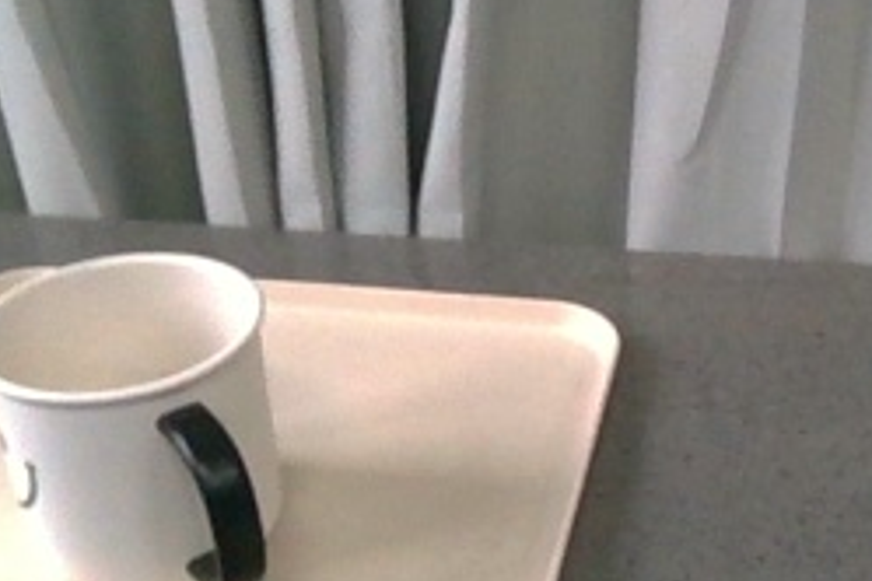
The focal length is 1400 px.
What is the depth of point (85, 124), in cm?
72.5
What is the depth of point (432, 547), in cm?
50.0
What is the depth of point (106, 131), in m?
0.73
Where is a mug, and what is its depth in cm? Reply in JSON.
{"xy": [117, 362], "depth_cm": 50.3}
